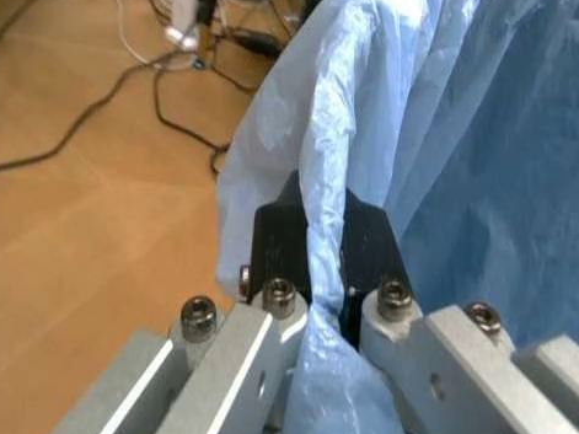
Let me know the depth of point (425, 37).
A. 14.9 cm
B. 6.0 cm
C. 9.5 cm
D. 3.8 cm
A
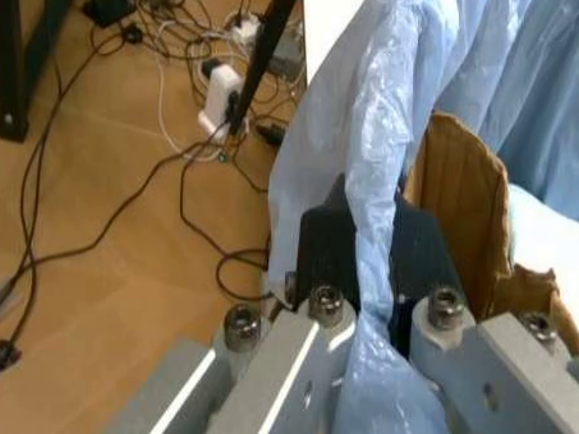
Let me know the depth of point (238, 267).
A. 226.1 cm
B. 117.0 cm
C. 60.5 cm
B
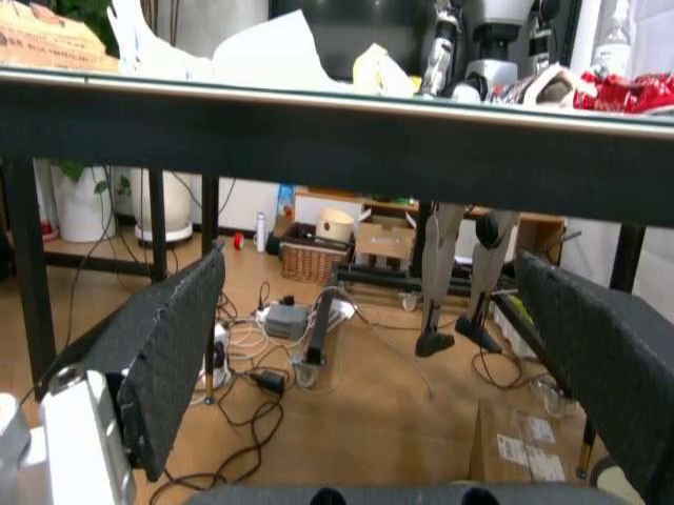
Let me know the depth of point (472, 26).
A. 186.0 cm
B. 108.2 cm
B
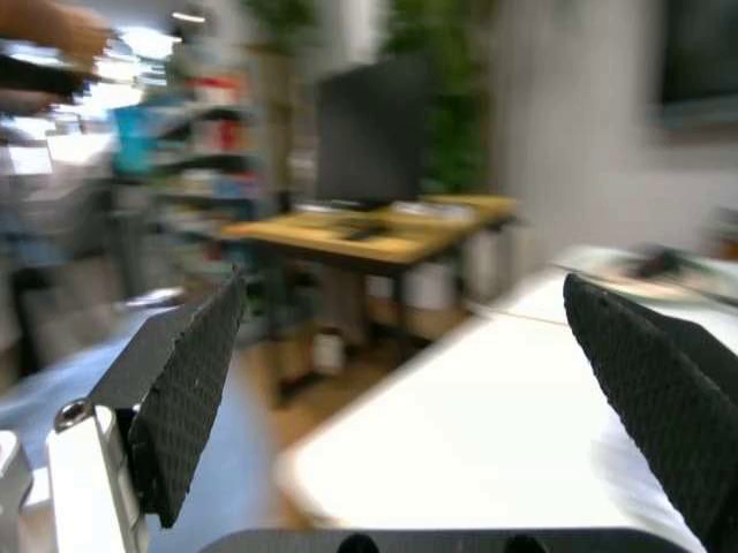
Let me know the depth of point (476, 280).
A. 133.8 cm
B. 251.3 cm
B
